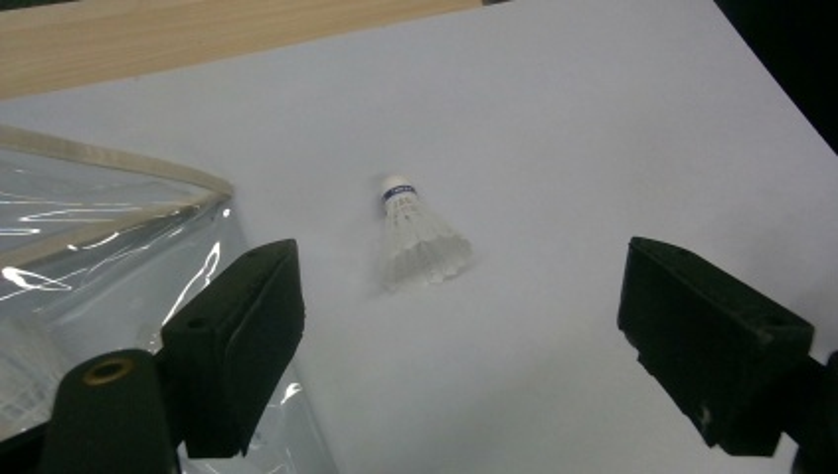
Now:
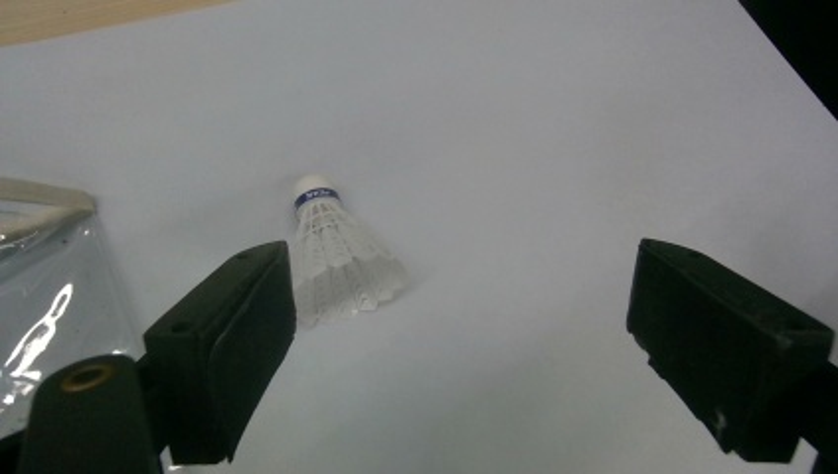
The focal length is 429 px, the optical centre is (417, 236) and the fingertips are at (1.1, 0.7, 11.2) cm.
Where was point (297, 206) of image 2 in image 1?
[385, 199]
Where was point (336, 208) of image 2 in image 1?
[414, 200]
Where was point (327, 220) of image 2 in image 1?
[407, 210]
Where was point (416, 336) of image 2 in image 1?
[473, 306]
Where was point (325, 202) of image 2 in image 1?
[406, 196]
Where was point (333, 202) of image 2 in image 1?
[411, 196]
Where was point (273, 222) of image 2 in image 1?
[363, 210]
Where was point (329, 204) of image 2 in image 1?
[409, 197]
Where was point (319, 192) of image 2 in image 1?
[402, 188]
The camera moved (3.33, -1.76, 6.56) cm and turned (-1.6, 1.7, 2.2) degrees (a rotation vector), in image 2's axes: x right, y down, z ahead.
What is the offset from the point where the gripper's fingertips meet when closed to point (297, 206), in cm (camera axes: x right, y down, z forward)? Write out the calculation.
Match in image 1: (385, 199)
Lens distortion: small
Corrected for the turn = (385, 199) rotated by (1.6, -1.7, -2.2) degrees = (370, 188)
Shift in x = 370 - 297 = 73 px
Pixels from centre = 370 - 417 = -47 px
Depth = (focal length * move right - pixels from centre * move ahead) / shift = (429 * 3.33 - (-47) * 6.56) / 73 = (1428.57 - (-308.32)) / 73 = 1736.89 / 73 = 23.8 cm
Right of the camera = (x - centre x) * depth / focal length = (297 - 417) * 23.8 / 429 = -6.7 cm
Down from the camera = (y - centre y) * depth / focal length = (206 - 236) * 23.8 / 429 = -1.7 cm
From the fingertips = (right, down, depth) - fingertips = (-6.7, -1.7, 23.8) - (1.1, 0.7, 11.2) = (-7.8, -2.4, 12.6) cm
Between the fingers? no
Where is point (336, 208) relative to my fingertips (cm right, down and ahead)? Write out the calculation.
Match in image 1: (414, 200)
Lens distortion: small
Corrected for the turn = (414, 200) rotated by (1.6, -1.7, -2.2) degrees = (400, 188)
Shift in x = 400 - 336 = 64 px
Pixels from centre = 400 - 417 = -17 px
Depth = (focal length * move right - pixels from centre * move ahead) / shift = (429 * 3.33 - (-17) * 6.56) / 64 = (1428.57 - (-111.52)) / 64 = 1540.09 / 64 = 24.1 cm
Right of the camera = (x - centre x) * depth / focal length = (336 - 417) * 24.1 / 429 = -4.6 cm
Down from the camera = (y - centre y) * depth / focal length = (208 - 236) * 24.1 / 429 = -1.6 cm
From the fingertips = (right, down, depth) - fingertips = (-4.6, -1.6, 24.1) - (1.1, 0.7, 11.2) = (-5.7, -2.3, 12.9) cm
Between the fingers? no
